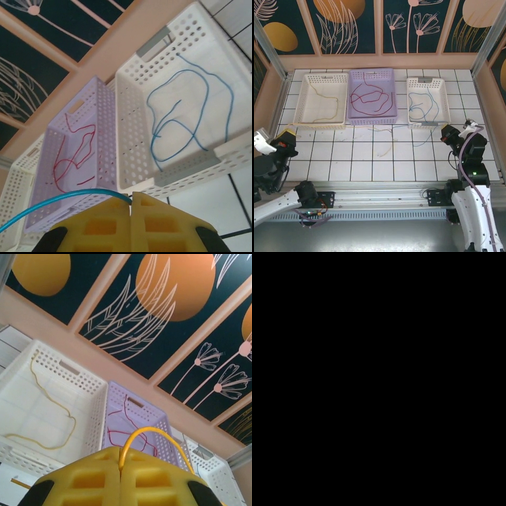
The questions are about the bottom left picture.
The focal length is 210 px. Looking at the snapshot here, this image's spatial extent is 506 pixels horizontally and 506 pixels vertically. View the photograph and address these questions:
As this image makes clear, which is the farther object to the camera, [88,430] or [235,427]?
[235,427]

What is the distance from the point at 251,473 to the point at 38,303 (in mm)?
1103

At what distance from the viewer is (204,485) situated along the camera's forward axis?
64 mm

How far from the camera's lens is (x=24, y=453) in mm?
346

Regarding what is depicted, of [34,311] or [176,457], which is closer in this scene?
[176,457]

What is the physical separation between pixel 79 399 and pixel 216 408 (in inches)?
22.25

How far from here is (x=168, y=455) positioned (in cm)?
64.8

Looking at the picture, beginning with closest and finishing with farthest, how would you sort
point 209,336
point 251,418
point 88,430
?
point 88,430 → point 209,336 → point 251,418

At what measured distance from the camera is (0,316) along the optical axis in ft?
2.203

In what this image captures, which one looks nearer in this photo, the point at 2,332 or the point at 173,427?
the point at 2,332

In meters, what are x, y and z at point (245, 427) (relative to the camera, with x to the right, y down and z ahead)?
(0.516, 0.204, 0.941)

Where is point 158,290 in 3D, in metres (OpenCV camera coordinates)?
(0.097, -0.265, 0.638)

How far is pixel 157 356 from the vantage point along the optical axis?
2.479 feet

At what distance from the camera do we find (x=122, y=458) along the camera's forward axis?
7.8cm

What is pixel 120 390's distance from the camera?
705 mm

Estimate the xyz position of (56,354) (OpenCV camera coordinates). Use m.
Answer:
(-0.202, -0.074, 0.607)

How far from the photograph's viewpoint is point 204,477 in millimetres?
790

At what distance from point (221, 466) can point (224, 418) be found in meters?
0.203

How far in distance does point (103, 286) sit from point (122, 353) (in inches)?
8.89

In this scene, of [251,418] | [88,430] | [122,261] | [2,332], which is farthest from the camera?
[251,418]

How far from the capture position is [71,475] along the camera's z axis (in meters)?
0.068

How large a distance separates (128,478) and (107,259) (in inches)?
25.31

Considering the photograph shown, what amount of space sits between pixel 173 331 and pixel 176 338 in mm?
28
